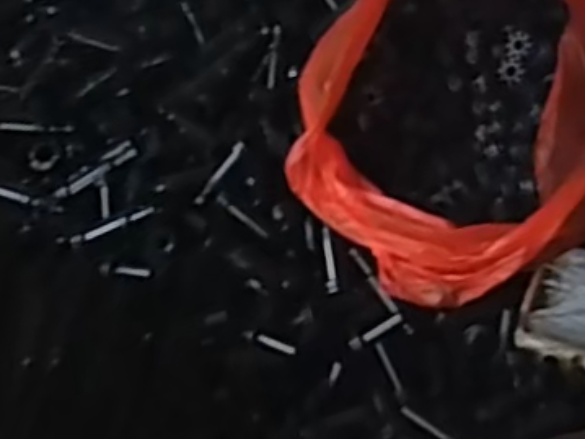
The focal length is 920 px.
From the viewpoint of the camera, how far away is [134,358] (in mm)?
590

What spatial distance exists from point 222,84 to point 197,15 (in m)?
0.086

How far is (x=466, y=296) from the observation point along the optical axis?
0.580 m

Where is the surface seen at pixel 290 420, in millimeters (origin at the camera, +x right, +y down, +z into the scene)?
(1, 117, 570)

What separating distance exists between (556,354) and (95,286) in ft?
0.976

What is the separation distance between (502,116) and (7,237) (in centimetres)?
35.2

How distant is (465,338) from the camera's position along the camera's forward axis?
0.580m

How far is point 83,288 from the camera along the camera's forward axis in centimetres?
62.5

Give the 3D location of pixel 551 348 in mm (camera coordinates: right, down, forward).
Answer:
(158, 77, 561)

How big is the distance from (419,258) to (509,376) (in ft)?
0.289

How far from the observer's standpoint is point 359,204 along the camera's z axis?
0.595 m

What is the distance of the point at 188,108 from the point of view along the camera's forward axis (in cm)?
72.7

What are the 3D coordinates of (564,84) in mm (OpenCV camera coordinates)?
(177, -88, 580)

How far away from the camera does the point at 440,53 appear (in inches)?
25.06

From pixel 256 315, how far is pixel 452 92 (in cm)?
19.9

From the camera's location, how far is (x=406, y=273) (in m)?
0.593

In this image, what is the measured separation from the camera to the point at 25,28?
2.643 ft
